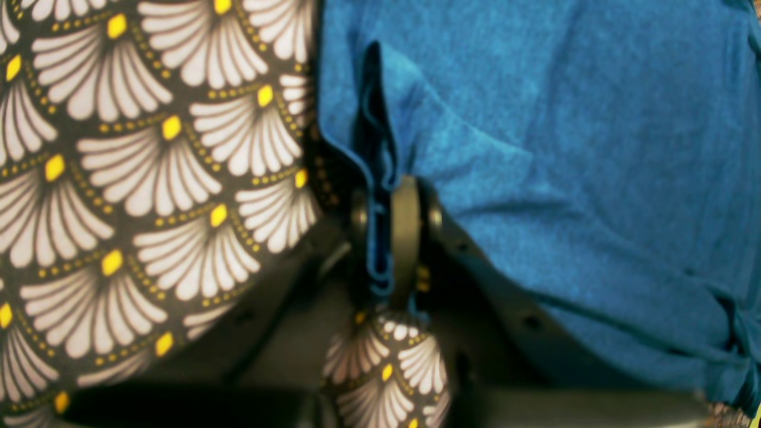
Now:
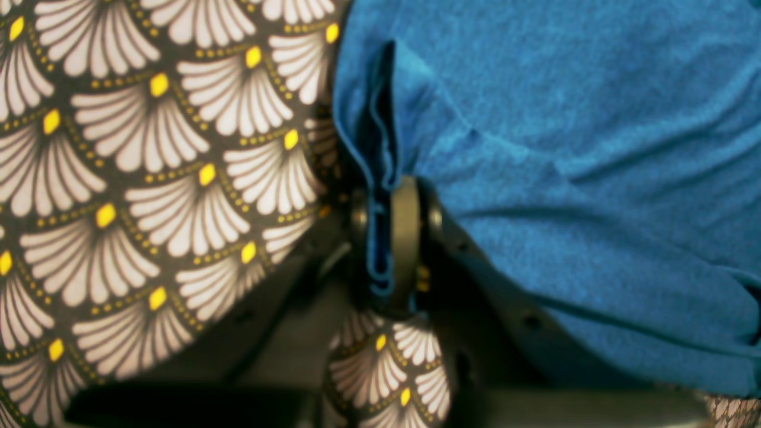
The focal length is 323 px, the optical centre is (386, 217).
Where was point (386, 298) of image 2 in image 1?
on the gripper
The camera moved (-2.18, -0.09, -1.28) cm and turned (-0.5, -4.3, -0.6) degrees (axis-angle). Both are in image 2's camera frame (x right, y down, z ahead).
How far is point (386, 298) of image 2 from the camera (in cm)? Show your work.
Match in image 1: it moves with the camera, so can't triangulate
Depth by eye ≈ 10.1 cm
